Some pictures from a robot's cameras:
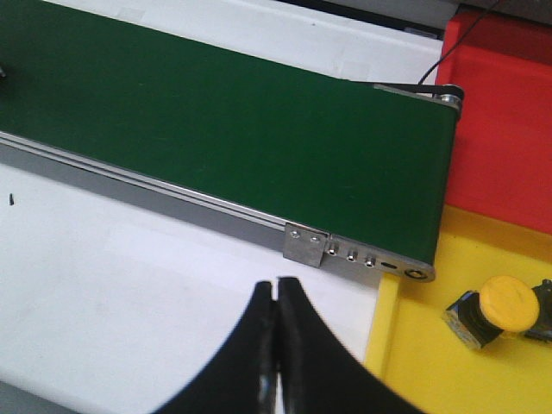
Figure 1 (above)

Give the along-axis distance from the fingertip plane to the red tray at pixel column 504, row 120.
Looks like 35.9 centimeters.
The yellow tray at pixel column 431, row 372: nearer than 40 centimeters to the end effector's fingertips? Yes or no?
Yes
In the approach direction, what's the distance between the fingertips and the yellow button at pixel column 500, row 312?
Still 14.2 centimeters.
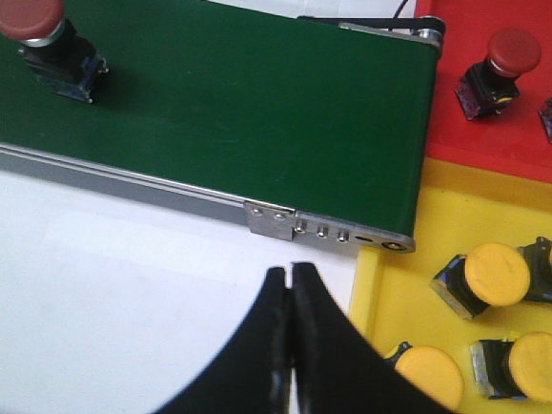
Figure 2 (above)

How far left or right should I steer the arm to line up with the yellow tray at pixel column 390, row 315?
Looks like 7.1 centimeters right.
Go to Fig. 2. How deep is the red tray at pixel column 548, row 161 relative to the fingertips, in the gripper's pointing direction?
Something like 27.0 centimeters.
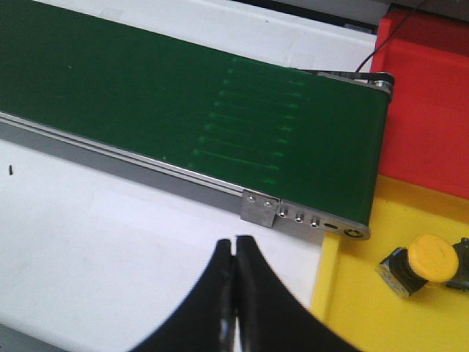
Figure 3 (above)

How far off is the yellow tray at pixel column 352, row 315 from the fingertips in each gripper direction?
10.8 centimeters right, 17.6 centimeters down and 17.1 centimeters forward to reach the yellow tray at pixel column 352, row 315.
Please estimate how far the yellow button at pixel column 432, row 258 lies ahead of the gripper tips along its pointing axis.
About 14.7 centimeters along the axis.
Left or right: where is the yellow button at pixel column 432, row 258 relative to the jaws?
Should be right.
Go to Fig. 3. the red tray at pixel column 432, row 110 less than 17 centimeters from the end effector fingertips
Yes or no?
No
